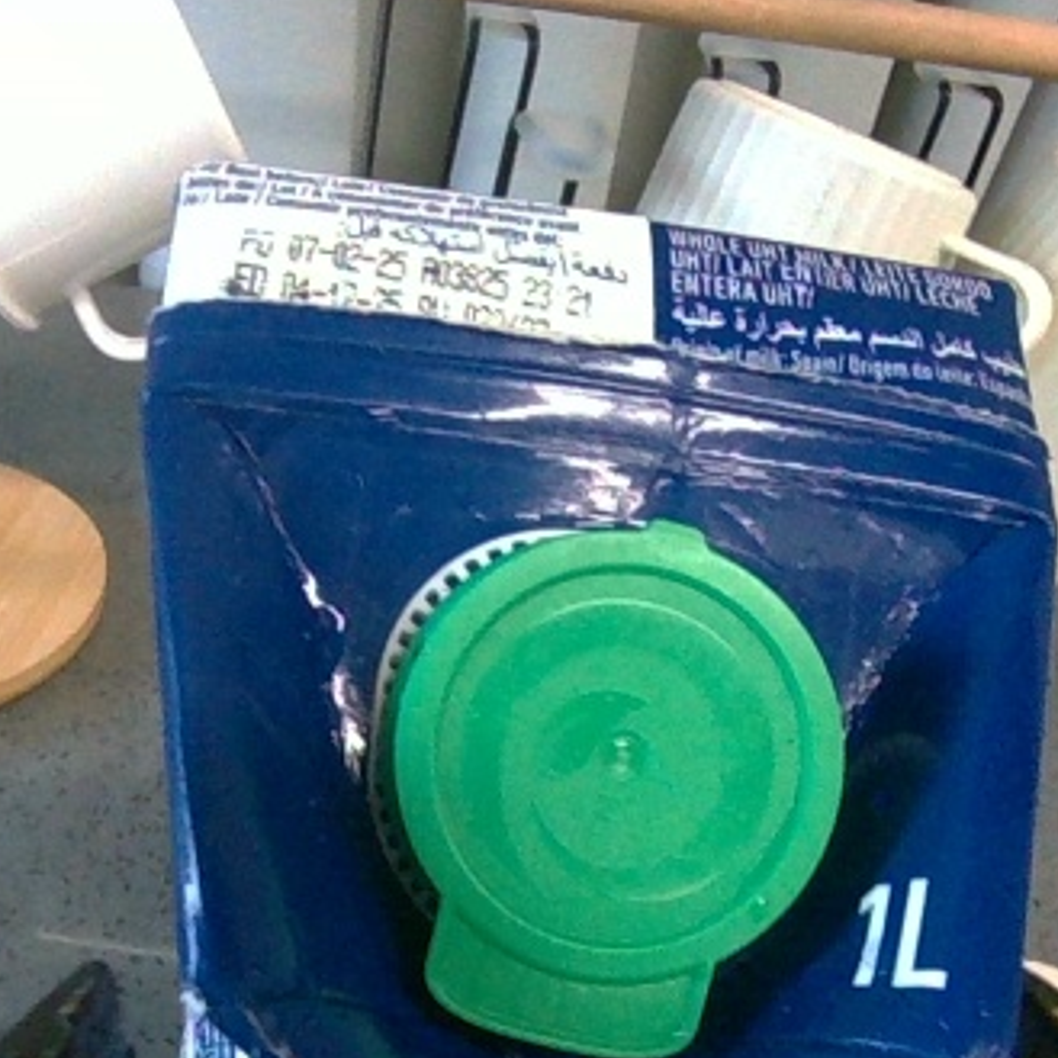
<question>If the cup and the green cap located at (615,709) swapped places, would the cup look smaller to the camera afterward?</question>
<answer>no</answer>
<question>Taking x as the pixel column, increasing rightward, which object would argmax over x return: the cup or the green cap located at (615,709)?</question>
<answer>the green cap</answer>
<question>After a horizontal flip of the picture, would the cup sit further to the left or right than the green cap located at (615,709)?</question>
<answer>right</answer>
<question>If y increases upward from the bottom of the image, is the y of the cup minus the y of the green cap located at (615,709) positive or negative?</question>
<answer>positive</answer>
